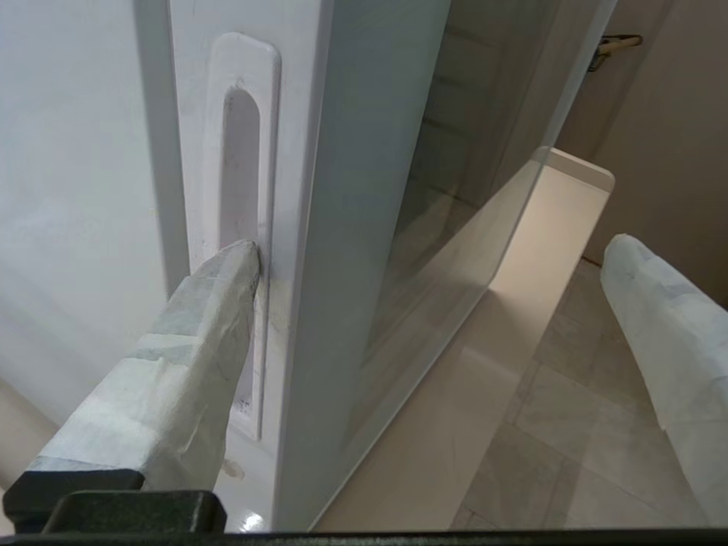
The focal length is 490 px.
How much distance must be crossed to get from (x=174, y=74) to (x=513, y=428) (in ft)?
5.21

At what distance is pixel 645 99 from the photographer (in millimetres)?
1752

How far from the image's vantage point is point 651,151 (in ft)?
6.01

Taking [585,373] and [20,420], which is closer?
[20,420]

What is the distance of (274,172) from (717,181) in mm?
2133

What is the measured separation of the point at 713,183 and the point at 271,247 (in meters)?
2.13

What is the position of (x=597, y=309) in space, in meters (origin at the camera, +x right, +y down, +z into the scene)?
(1.000, 0.153, 2.049)

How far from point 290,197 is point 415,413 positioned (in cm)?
32.7

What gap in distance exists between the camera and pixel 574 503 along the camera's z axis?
1385 mm

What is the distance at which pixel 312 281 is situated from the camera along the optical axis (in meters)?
0.16

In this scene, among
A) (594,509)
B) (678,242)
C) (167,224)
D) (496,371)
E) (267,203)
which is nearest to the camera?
(267,203)

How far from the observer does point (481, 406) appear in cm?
44.0

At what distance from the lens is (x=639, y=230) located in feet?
6.52

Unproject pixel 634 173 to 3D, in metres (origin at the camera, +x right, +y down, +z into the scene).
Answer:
(1.078, -0.398, 1.908)

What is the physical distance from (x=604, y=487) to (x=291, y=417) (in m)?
1.58

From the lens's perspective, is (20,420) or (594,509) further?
(594,509)

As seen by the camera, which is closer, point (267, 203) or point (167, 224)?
point (267, 203)

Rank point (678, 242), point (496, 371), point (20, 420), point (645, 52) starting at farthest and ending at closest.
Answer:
1. point (678, 242)
2. point (645, 52)
3. point (496, 371)
4. point (20, 420)

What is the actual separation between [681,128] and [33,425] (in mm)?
2057

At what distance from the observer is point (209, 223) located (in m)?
0.15

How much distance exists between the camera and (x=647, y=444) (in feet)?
5.22

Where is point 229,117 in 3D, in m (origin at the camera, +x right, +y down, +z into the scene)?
(-0.034, -0.039, 0.127)

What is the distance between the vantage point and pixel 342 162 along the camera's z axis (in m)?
0.14
